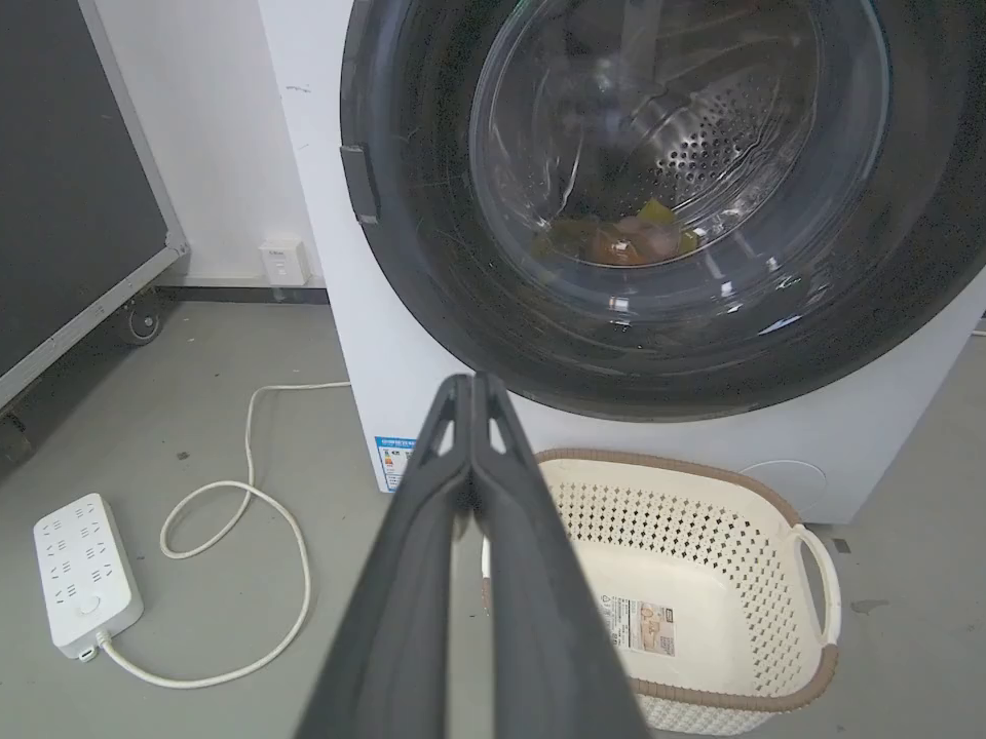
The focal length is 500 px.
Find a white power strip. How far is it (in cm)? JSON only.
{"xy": [91, 596], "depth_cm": 60.5}
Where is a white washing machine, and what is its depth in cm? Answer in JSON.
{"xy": [675, 203], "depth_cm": 44.1}
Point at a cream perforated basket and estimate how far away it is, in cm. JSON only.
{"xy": [689, 537], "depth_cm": 59.7}
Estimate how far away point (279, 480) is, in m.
0.774
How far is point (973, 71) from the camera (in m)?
0.298
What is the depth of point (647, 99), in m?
0.397
